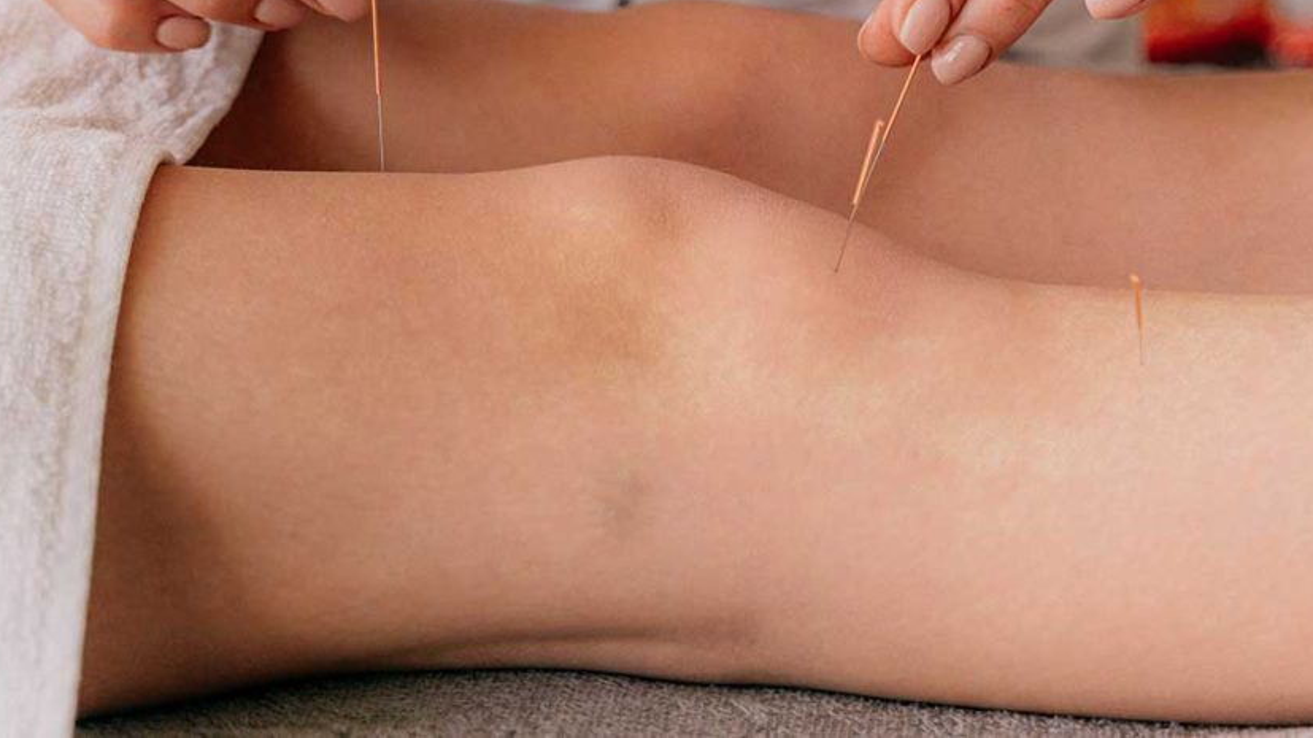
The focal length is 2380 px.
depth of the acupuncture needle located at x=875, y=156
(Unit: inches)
20.8 in.

